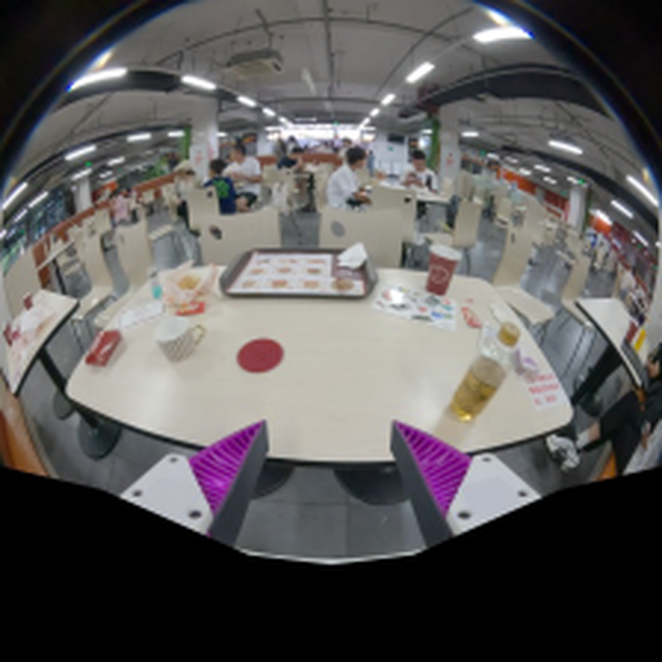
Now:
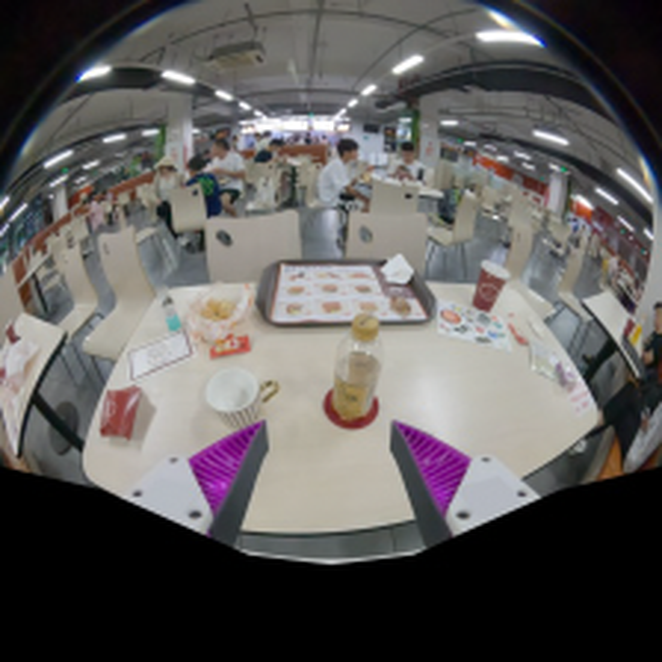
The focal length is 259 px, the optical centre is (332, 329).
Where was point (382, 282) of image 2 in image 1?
[335, 266]
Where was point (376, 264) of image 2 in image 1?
[336, 252]
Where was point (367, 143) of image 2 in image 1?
[392, 153]
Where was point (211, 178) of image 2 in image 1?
[226, 182]
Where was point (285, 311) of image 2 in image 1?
[240, 286]
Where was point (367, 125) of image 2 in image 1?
[392, 136]
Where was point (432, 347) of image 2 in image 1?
[359, 318]
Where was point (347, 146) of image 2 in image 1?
[357, 154]
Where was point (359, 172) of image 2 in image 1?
[367, 179]
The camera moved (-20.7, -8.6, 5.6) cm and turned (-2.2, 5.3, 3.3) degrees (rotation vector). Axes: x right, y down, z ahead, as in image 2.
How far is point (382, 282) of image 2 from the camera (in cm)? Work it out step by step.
In image 1: (335, 266)
Lens distortion: small
Without the rotation = (335, 266) rotated by (2.2, -5.3, -3.3) degrees = (307, 256)
Parallax in x = 307 - 382 = -75 px
Pixels from centre = 307 - 332 = -25 px
Depth = (focal length × move right - pixels from centre × move ahead) / parallax = (259 × (-20.7) - (-25) × 5.6) / (-75) = (-5361.3 - (-140)) / (-75) = -5221.3 / (-75) = 69.6 cm
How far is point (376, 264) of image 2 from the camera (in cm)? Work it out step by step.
In image 1: (336, 252)
Lens distortion: small
Without the rotation = (336, 252) rotated by (2.2, -5.3, -3.3) degrees = (307, 241)
Parallax in x = 307 - 376 = -69 px
Pixels from centre = 307 - 332 = -25 px
Depth = (focal length × move right - pixels from centre × move ahead) / parallax = (259 × (-20.7) - (-25) × 5.6) / (-69) = (-5361.3 - (-140)) / (-69) = -5221.3 / (-69) = 75.7 cm
